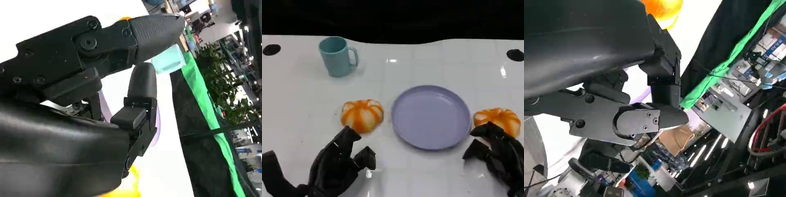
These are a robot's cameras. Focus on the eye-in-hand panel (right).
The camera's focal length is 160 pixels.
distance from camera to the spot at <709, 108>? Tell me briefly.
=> The spot at <709, 108> appears at a camera distance of 1.404 meters.
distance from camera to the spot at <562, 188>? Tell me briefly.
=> The spot at <562, 188> appears at a camera distance of 0.332 meters.
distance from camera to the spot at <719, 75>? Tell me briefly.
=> The spot at <719, 75> appears at a camera distance of 1.094 meters.
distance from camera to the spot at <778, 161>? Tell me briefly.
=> The spot at <778, 161> appears at a camera distance of 2.805 meters.
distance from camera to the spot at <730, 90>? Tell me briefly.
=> The spot at <730, 90> appears at a camera distance of 5.259 meters.
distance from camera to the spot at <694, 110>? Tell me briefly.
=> The spot at <694, 110> appears at a camera distance of 5.738 meters.
